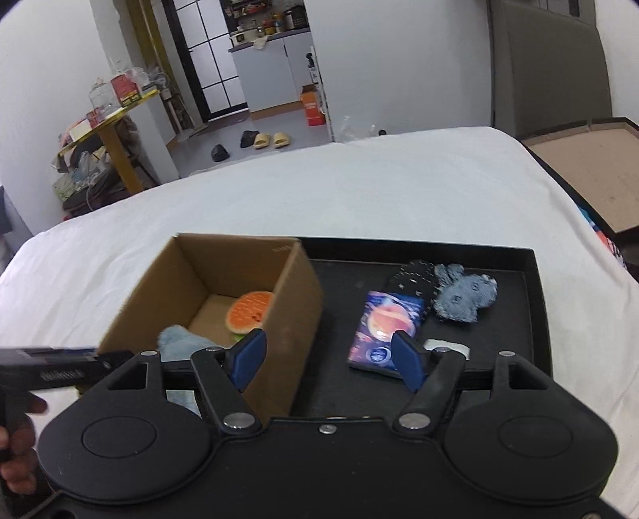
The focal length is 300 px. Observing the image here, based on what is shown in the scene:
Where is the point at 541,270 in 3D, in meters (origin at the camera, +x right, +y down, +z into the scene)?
(0.243, 0.008, 0.276)

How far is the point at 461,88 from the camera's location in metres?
1.241

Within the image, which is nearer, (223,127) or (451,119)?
(451,119)

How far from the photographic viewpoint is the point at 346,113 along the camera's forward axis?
143.2cm

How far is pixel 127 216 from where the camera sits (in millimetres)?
610

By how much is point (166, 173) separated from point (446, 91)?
1.735 metres

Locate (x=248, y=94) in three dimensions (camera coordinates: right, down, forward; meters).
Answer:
(-0.734, -1.537, 2.314)

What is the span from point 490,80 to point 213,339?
1.687 m

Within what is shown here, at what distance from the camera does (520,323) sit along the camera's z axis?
0.241 meters

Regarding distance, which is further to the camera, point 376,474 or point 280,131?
point 280,131

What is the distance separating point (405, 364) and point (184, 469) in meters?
0.086

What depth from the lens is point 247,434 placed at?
5.2 centimetres

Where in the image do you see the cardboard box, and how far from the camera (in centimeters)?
(287,315), 21.5 centimeters

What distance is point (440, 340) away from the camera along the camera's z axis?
25.0cm

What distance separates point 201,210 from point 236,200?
0.250ft

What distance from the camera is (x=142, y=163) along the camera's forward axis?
1.454 m

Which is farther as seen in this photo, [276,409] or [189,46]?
[189,46]

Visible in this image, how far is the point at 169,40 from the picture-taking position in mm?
2136

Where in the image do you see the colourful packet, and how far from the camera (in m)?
(385, 325), 0.246 m
